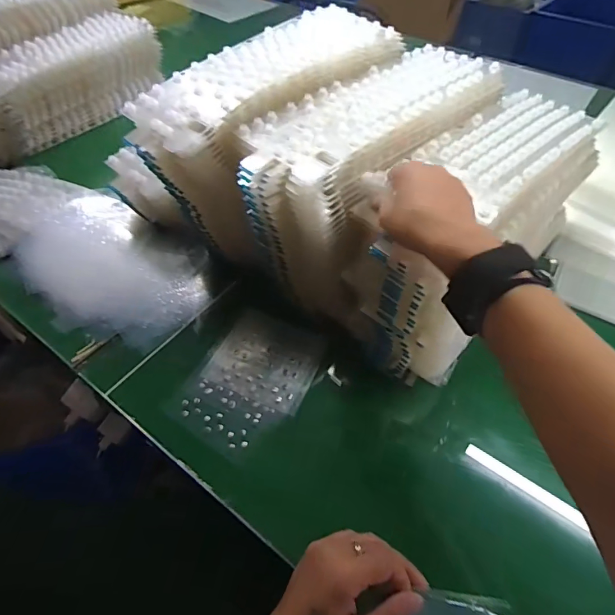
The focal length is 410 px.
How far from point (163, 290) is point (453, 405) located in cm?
42.8

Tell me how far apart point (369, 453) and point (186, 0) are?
157.9cm

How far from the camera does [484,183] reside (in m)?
0.41

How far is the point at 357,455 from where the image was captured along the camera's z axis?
23.19 inches

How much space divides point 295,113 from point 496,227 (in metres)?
0.25

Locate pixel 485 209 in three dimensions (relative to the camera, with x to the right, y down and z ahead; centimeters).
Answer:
(17.2, -9.5, 39.6)

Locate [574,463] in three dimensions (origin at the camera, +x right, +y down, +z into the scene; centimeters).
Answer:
(14.6, 8.5, 22.4)

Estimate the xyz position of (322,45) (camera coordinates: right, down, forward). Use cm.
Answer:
(1.8, -32.0, 50.0)

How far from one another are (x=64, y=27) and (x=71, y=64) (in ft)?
0.48

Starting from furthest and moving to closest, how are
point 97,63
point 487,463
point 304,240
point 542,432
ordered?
point 97,63, point 487,463, point 304,240, point 542,432

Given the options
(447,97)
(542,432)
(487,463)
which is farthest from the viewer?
(487,463)

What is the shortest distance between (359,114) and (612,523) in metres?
0.41

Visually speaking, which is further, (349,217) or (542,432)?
(349,217)

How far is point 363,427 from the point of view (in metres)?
0.59

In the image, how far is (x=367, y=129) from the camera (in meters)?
0.42

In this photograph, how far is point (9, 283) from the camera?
56.3 centimetres

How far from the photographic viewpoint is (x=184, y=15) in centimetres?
143.2

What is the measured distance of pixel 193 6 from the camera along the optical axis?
1.42 meters

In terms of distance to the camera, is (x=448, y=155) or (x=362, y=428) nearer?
(x=448, y=155)

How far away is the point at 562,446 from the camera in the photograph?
0.753 feet

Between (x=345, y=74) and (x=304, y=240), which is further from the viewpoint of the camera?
(x=345, y=74)

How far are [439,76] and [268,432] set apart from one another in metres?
0.47

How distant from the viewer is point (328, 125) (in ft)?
1.41
